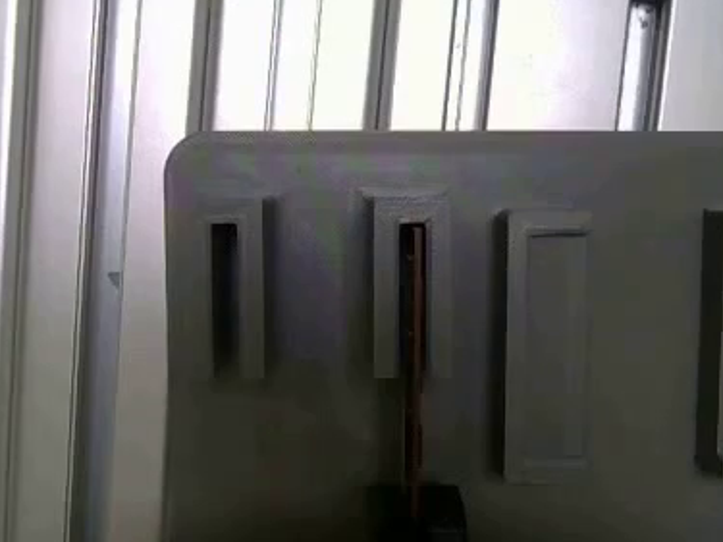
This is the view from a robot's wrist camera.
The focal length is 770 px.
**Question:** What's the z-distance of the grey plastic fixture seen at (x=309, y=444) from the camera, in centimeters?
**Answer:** 16.6 centimeters

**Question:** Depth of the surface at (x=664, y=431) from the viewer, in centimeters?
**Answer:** 17.0 centimeters

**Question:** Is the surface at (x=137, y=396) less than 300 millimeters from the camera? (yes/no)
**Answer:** Yes

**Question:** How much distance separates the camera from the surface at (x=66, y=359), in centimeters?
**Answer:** 17.2 centimeters

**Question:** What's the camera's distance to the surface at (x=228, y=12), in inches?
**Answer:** 6.6 inches

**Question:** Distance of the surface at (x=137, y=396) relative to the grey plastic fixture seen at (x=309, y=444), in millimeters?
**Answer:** 41 millimeters

